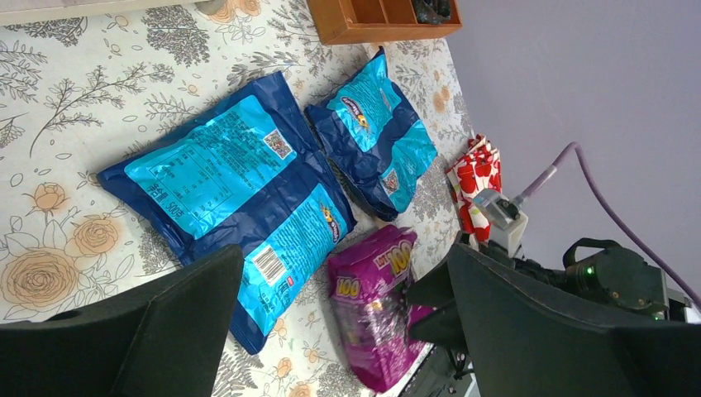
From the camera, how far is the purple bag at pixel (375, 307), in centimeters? 37.6 centimeters
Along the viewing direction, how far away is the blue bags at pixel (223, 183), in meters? 0.302 meters
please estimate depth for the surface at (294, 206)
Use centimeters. 34.8 centimeters
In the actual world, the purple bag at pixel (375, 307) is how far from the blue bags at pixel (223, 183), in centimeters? 19.9 centimeters
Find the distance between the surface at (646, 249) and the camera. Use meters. 0.699 meters
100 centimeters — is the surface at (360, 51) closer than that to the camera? Yes
